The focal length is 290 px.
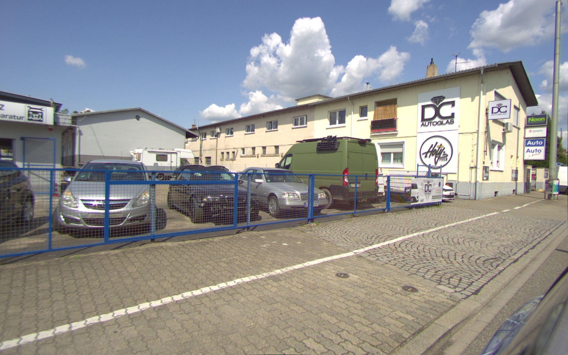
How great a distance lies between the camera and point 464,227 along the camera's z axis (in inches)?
314

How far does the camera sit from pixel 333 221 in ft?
26.5

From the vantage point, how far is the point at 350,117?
931 inches

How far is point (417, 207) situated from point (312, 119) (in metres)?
16.3

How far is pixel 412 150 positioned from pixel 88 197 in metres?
19.2

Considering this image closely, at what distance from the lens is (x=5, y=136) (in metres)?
10.7

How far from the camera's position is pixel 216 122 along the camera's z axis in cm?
3937

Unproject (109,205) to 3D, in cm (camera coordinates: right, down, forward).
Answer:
(-277, 49, 476)

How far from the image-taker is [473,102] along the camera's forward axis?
56.1ft

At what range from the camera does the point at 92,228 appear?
5.26m

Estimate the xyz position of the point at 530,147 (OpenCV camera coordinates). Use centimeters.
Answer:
(1983, -201, 2325)

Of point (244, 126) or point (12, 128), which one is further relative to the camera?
point (244, 126)

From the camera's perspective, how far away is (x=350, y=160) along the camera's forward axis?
10.2 meters

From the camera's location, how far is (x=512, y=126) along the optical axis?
61.4 feet

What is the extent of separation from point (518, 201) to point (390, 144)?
797cm

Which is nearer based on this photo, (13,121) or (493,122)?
(13,121)

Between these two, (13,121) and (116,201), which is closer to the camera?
(116,201)

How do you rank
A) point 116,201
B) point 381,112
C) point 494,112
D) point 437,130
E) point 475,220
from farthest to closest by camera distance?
point 381,112, point 437,130, point 494,112, point 475,220, point 116,201

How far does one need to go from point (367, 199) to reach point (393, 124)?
11.4 metres

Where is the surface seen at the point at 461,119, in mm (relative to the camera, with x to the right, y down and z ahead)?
(10834, -3107, 17546)

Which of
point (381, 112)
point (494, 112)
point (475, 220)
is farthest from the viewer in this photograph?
point (381, 112)

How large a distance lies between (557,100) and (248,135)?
2676cm

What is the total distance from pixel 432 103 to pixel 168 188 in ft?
60.7
